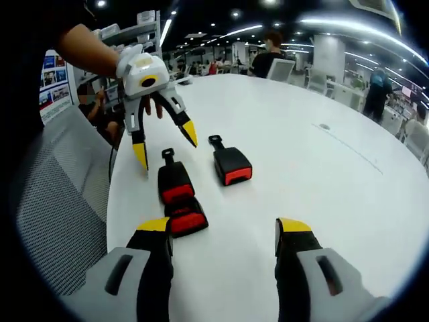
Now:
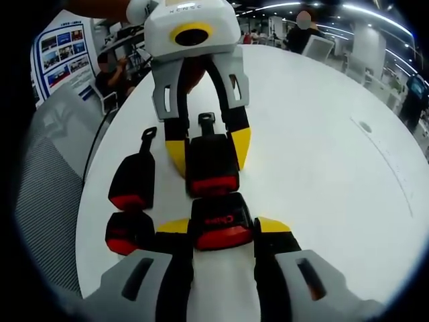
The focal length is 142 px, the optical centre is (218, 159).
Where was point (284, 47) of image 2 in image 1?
[250, 74]
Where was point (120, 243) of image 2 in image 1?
[184, 215]
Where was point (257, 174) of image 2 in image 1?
[255, 164]
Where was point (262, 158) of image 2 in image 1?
[255, 155]
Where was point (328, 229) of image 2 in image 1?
[308, 183]
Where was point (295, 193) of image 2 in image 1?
[281, 169]
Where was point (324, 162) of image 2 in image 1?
[293, 151]
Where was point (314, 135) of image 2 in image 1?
[283, 138]
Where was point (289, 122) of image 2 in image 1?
[265, 133]
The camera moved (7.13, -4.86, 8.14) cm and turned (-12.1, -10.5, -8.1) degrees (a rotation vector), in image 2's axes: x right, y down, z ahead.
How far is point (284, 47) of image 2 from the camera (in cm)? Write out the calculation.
In image 1: (250, 74)
Lens distortion: too large to triangulate
Depth by eye ≈ 94.3 cm
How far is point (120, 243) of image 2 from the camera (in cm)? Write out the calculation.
In image 1: (184, 215)
Lens distortion: too large to triangulate
Depth by eye ≈ 8.8 cm
